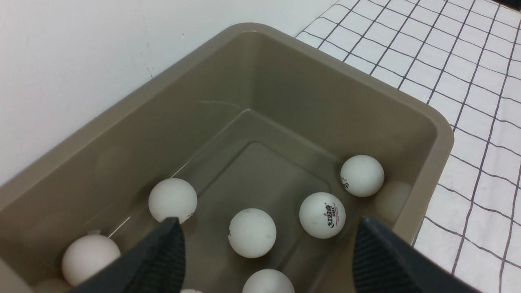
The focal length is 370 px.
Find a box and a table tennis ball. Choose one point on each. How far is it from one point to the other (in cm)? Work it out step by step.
Box: at (248, 122), depth ≈ 40.9 cm
Table tennis ball: at (252, 231), depth ≈ 29.0 cm
Gap across the image ≈ 9.6 cm
Depth gap = 40.9 − 29.0 = 11.9 cm
Straight-line distance = √(gap across the image² + depth gap²) = √(9.6² + 11.9²) = 15.3 cm
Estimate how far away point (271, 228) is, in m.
0.299
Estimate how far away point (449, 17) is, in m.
0.597
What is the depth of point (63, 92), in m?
0.234
